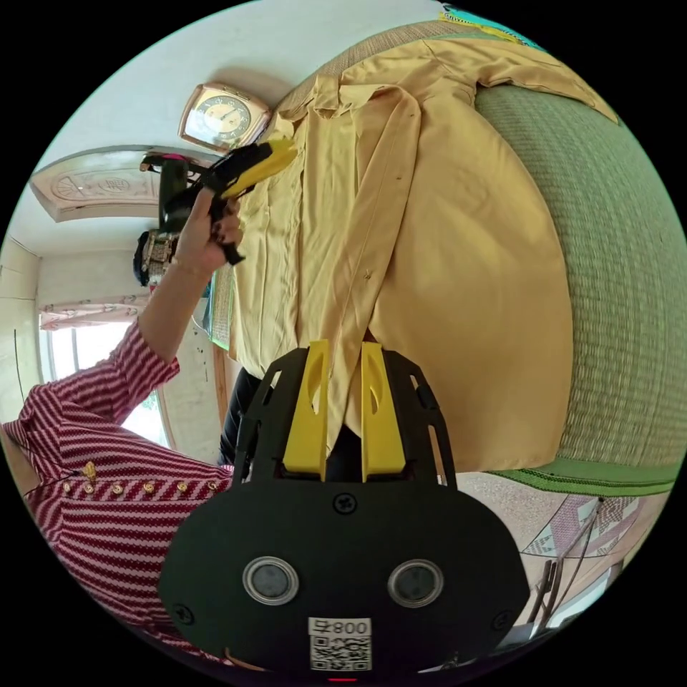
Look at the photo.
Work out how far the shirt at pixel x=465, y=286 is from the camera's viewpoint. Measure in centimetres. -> 13.1 cm
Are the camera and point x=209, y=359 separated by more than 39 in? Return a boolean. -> true
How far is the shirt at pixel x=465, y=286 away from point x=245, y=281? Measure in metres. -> 0.460 m
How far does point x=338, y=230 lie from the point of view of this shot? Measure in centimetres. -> 22.3 cm
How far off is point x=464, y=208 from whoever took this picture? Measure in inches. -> 4.9 in
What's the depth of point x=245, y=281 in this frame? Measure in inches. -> 16.9 in
